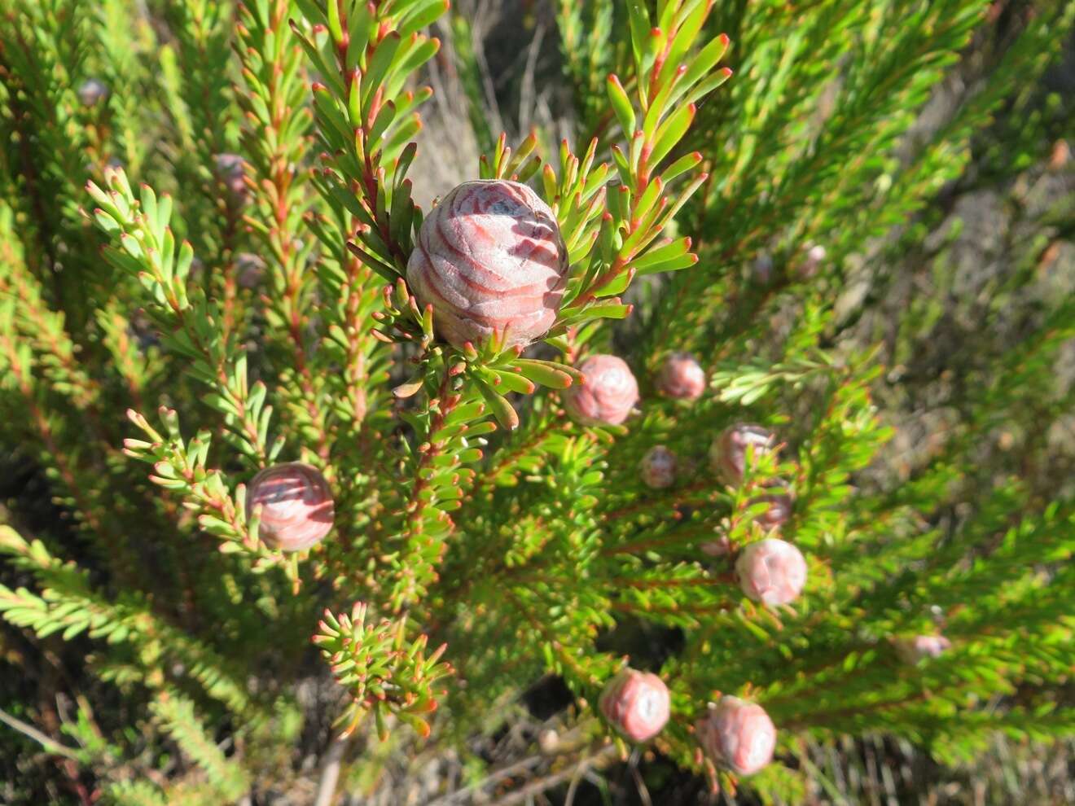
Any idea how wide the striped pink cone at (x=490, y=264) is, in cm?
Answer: 1.9 cm
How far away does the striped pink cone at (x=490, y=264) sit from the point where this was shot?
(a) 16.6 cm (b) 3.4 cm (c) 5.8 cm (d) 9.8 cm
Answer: d
